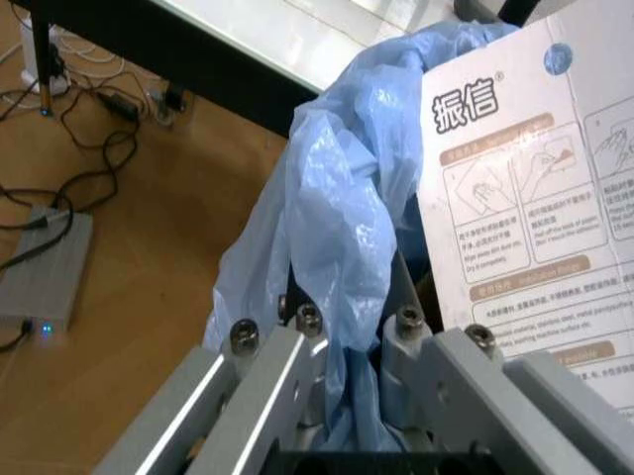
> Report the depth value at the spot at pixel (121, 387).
76.0 centimetres
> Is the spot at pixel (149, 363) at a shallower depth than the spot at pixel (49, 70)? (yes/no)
yes
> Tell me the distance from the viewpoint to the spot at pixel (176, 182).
114.5 centimetres
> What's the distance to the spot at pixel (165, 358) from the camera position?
83.6 centimetres
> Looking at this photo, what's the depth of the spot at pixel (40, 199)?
88.3 centimetres
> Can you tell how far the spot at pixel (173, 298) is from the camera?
92.7 centimetres
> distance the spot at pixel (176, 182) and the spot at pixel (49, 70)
42.6 centimetres
